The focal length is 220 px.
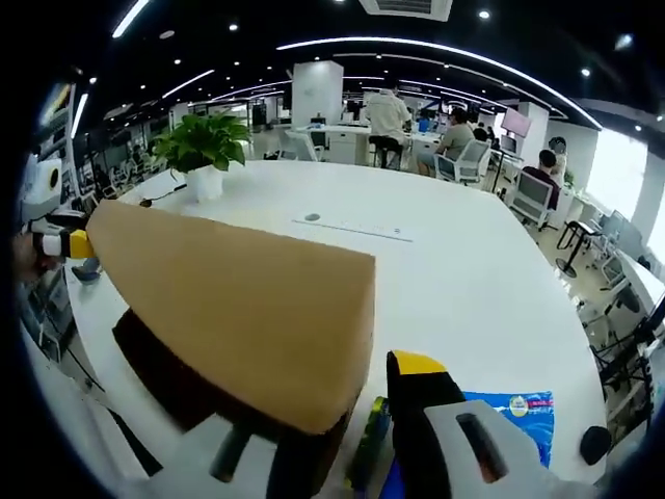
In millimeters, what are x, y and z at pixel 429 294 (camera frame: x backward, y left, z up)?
(-353, -137, -69)

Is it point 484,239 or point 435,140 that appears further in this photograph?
point 435,140

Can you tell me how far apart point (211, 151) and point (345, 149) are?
2.645 metres

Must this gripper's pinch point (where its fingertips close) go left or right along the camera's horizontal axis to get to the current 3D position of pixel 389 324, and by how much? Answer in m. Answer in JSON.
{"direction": "right", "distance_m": 0.046}

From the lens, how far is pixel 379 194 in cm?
70.0

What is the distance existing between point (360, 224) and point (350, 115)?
5354 mm

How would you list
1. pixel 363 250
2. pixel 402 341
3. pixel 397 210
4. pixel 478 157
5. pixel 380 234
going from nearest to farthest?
pixel 402 341, pixel 363 250, pixel 380 234, pixel 397 210, pixel 478 157

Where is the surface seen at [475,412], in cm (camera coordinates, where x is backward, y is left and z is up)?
(-4.9, -4.1, -5.2)

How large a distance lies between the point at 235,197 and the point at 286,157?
1984mm

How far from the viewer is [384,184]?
789 mm

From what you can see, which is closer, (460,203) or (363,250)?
(363,250)

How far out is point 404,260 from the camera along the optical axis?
427 mm

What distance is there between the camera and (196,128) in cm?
47.8

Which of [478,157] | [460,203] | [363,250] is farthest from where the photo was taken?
[478,157]

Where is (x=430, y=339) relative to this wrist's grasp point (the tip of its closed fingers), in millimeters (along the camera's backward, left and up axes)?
(-154, -105, -67)

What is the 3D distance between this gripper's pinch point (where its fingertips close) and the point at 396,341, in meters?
0.174

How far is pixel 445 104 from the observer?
2432 millimetres

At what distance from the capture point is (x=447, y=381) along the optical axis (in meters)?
0.076

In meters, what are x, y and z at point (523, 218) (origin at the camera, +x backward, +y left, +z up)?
(-2.095, -2.183, 0.444)

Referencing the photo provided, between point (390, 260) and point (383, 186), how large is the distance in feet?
1.432

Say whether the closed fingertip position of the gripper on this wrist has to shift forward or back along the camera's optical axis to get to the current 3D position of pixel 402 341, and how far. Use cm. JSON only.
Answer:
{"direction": "forward", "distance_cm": 15.2}

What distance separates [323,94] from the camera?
4091mm

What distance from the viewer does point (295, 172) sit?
888 mm

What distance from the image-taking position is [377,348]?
270 mm

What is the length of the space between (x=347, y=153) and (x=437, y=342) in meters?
3.057

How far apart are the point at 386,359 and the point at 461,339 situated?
0.122 metres

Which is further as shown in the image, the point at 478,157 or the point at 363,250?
the point at 478,157
